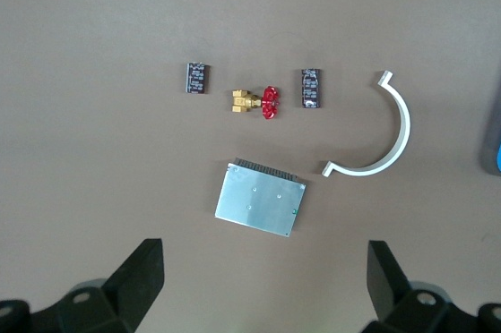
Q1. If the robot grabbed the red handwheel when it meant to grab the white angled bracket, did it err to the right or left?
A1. Left

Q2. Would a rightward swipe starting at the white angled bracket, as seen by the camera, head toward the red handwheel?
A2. No

